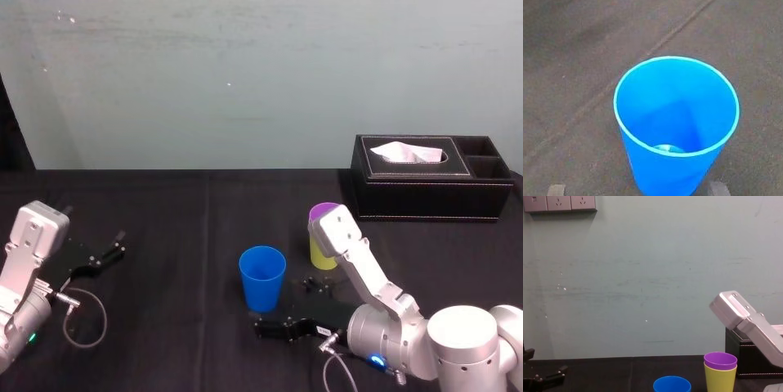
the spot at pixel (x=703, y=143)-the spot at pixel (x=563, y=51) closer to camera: the spot at pixel (x=703, y=143)
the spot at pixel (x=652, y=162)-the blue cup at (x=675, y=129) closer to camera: the spot at pixel (x=652, y=162)
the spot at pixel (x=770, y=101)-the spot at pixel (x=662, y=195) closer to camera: the spot at pixel (x=662, y=195)
